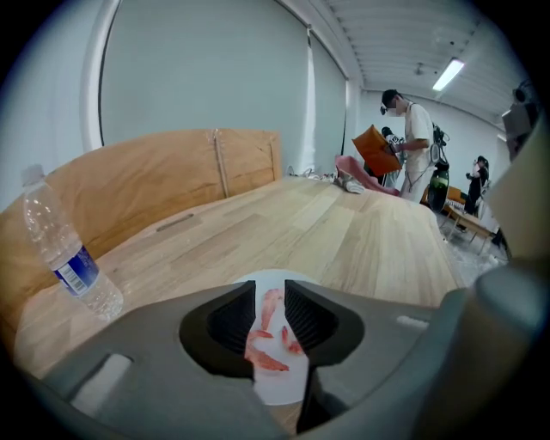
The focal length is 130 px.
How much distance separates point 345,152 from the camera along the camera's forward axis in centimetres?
264.9

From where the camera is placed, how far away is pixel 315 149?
1608mm

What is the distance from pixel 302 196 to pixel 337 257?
31.7 cm

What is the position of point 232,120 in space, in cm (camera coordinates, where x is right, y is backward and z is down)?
(-27.2, -69.6, -63.0)

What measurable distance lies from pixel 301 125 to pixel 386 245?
1512 mm

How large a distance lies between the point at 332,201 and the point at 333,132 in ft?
7.762

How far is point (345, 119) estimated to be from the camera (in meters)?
2.314

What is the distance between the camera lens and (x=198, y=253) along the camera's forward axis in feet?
0.760

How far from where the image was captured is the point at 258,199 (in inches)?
18.54

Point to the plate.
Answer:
(277, 389)

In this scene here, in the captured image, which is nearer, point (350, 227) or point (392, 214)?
point (350, 227)

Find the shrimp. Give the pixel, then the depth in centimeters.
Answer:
[269,308], 13.9 centimeters

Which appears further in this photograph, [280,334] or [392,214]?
[392,214]

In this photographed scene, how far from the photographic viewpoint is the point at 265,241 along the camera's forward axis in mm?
264

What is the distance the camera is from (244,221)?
336mm

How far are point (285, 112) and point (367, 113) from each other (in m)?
3.469

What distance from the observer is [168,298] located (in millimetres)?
144

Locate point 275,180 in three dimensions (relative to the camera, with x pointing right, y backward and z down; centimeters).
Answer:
(0.4, -76.6, -23.3)

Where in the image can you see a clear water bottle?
(68, 257)

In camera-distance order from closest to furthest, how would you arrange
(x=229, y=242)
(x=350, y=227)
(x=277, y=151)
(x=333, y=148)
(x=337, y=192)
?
(x=229, y=242) < (x=350, y=227) < (x=337, y=192) < (x=277, y=151) < (x=333, y=148)
